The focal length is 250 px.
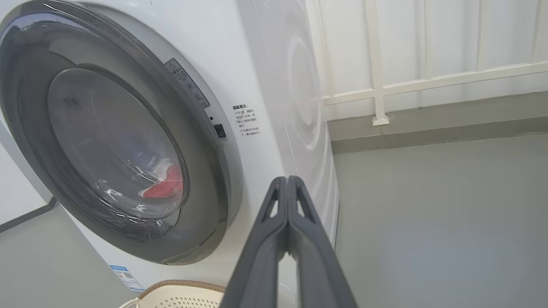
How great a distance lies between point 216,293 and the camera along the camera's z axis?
21.10 inches

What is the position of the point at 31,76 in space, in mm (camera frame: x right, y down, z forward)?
(-385, -122, 382)

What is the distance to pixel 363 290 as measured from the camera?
0.57m

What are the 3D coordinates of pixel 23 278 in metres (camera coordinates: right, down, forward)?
(-0.952, 0.476, 0.939)

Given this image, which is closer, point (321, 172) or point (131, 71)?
point (131, 71)

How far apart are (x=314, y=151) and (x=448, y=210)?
46.6cm

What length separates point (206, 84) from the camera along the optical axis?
1.091ft

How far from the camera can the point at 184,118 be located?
1.006 ft

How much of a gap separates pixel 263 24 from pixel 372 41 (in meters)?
0.79

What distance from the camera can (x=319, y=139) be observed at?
58.6cm

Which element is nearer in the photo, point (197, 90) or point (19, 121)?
point (197, 90)

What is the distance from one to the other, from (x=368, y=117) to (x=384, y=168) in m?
0.31

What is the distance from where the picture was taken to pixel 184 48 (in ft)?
1.03

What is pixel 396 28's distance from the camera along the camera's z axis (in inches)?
36.81

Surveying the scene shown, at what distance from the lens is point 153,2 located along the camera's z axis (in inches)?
11.58

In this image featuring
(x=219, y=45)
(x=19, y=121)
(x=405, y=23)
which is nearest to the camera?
(x=219, y=45)

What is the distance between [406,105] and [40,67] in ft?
4.00
